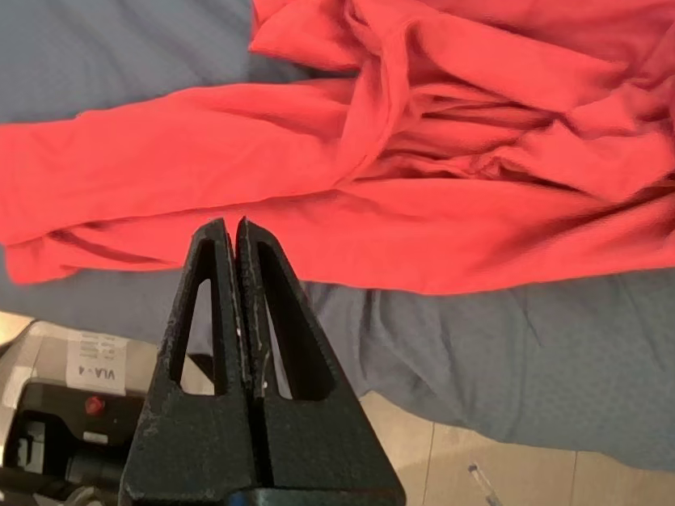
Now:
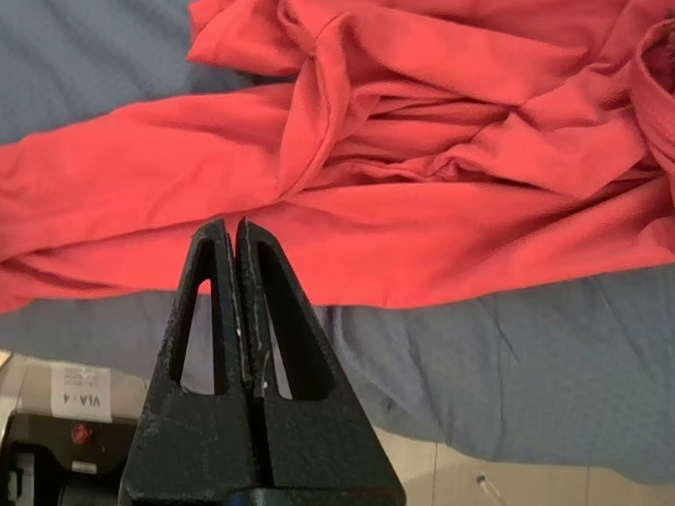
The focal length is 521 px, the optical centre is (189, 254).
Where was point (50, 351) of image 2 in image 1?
[85, 320]
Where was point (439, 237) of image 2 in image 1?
[479, 230]
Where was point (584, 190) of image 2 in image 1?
[618, 194]
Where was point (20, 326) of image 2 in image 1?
[63, 293]
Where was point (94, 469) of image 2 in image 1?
[105, 439]
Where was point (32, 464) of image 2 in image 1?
[43, 432]
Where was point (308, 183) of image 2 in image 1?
[361, 174]
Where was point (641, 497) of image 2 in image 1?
[622, 491]
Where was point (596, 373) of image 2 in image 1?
[612, 363]
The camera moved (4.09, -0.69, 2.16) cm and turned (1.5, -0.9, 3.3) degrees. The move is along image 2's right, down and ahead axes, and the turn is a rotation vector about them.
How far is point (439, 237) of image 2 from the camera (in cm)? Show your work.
In image 1: (479, 230)
Lens distortion: small
With the camera's turn undone = (479, 230) rotated by (-1.5, 0.9, -3.3) degrees = (488, 226)
Disparity in x = 488 - 439 = 49 px
Pixels from centre = 488 - 189 = 299 px
Depth = (focal length * move right - pixels from centre * move ahead) / disparity = (521 * 4.09 - 299 * 2.16) / 49 = (2130.89 - 645.84) / 49 = 1485.05 / 49 = 30.3 cm
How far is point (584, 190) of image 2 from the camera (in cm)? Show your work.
In image 1: (618, 194)
Lens distortion: small
With the camera's turn undone = (618, 194) rotated by (-1.5, 0.9, -3.3) degrees = (627, 182)
Disparity in x = 627 - 584 = 43 px
Pixels from centre = 627 - 189 = 438 px
Depth = (focal length * move right - pixels from centre * move ahead) / disparity = (521 * 4.09 - 438 * 2.16) / 43 = (2130.89 - 946.08) / 43 = 1184.81 / 43 = 27.6 cm
